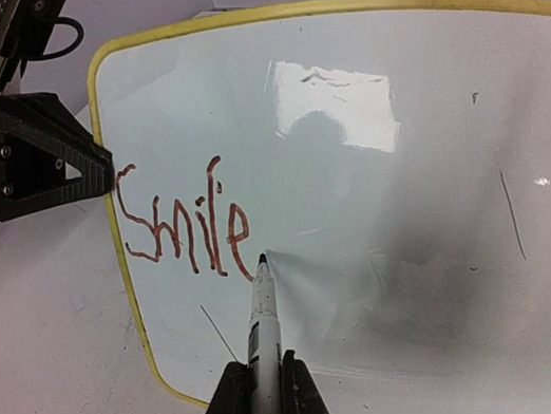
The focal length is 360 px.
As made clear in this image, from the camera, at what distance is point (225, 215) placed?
148 millimetres

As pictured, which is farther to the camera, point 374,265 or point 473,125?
point 374,265

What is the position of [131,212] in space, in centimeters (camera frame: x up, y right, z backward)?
(-0.3, -7.0, -16.8)

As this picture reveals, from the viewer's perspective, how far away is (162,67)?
13.5 centimetres

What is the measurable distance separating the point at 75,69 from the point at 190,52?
531 millimetres

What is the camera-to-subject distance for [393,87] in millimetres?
107

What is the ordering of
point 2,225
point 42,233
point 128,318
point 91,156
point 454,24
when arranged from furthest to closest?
point 2,225 → point 42,233 → point 128,318 → point 91,156 → point 454,24

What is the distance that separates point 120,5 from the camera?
21.46 inches

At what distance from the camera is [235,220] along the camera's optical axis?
0.482 ft

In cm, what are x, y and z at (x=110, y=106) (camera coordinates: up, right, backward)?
(4.6, -7.6, -15.2)

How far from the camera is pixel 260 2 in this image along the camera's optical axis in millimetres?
646

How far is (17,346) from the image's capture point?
0.279m

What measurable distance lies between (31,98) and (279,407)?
0.201 meters

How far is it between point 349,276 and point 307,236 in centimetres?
2.3

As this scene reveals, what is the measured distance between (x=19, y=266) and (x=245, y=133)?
367 mm

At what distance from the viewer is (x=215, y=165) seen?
0.142 metres

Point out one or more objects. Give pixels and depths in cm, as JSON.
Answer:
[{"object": "whiteboard", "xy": [409, 204], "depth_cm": 11.8}, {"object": "marker", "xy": [264, 309], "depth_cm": 11.6}]

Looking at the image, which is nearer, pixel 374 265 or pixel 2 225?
pixel 374 265
